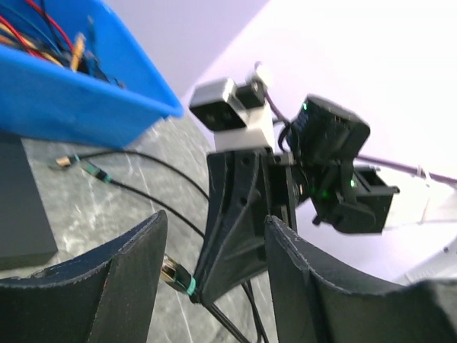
Q: The plug: move left or right to align with the gripper? Answer in JSON.
A: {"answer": "right"}
Q: Would getting the plug to the switch involve moving it closer to the camera or farther from the camera? Answer in JSON.
A: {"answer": "farther"}
Q: Based on the image, should the gripper go left or right to retreat from the switch? Answer in JSON.
A: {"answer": "right"}
Q: As seen in the frame, should the plug be carried up or down to reach the switch? Answer in JSON.
A: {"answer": "up"}
